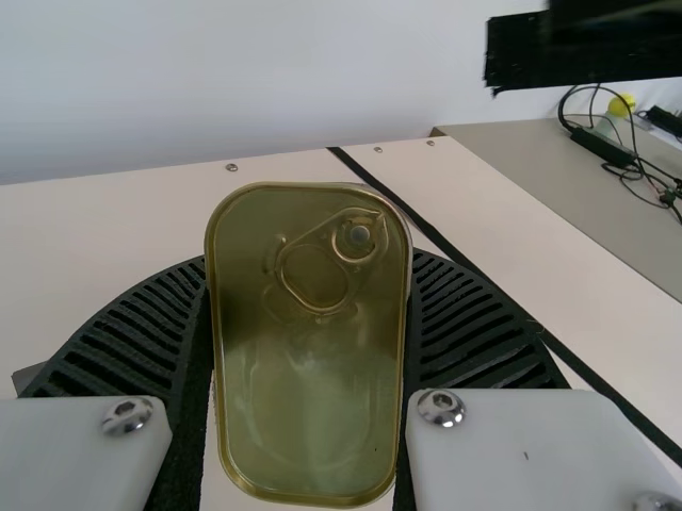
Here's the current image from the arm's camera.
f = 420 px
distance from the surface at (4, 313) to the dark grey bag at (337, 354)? No dark grey bag in view, so I can't say.
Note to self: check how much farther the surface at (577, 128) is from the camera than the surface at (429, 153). ~0.397 meters
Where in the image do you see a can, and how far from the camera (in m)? (309, 351), 0.113 meters
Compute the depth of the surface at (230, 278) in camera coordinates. ~0.110 meters
